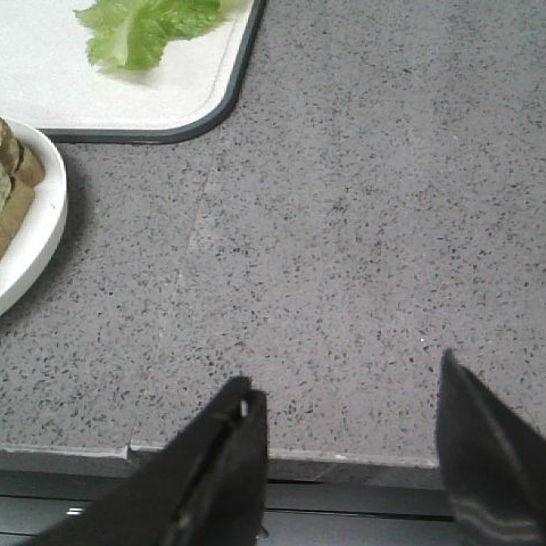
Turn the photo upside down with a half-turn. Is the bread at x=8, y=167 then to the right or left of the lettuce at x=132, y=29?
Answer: right
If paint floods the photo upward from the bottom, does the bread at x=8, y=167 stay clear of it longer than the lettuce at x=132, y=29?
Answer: no
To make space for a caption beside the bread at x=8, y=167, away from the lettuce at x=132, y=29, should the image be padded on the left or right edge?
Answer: left
